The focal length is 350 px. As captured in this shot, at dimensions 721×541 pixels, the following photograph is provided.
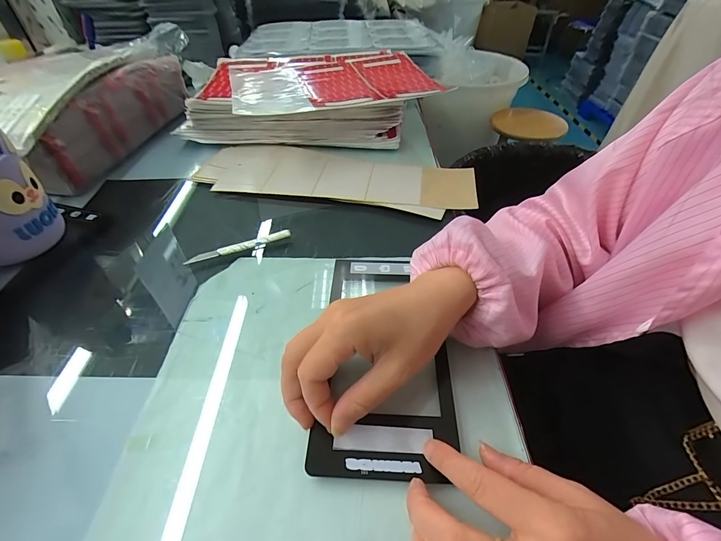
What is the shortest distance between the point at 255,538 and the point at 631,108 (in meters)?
2.205

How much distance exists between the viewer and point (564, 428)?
0.394 meters

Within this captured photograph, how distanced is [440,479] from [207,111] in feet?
1.705

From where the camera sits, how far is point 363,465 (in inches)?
8.87

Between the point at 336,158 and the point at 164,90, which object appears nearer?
the point at 336,158

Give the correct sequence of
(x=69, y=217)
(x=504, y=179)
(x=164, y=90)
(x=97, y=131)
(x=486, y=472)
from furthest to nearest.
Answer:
(x=504, y=179)
(x=164, y=90)
(x=97, y=131)
(x=69, y=217)
(x=486, y=472)

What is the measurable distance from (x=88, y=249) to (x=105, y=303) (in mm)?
75

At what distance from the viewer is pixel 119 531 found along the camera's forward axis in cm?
21.1

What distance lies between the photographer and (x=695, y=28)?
1.465 metres

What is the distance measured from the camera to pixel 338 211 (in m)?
0.426

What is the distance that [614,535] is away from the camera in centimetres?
16.5

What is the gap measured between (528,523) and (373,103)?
1.575ft

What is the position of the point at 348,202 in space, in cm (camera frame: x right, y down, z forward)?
(-1.5, -8.4, 43.5)

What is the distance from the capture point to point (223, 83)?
1.848 ft

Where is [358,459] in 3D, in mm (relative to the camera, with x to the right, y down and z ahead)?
(-1, 122, 228)

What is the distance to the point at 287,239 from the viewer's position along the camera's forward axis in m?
0.387

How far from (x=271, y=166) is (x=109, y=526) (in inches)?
16.34

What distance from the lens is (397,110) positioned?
0.511 metres

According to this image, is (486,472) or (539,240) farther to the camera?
(539,240)

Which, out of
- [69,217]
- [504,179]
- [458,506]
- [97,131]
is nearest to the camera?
[458,506]

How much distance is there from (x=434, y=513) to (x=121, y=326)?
0.468 metres

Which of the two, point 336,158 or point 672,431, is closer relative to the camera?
point 672,431

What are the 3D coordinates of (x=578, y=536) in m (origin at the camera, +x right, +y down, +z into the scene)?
(0.100, 0.122, 0.161)
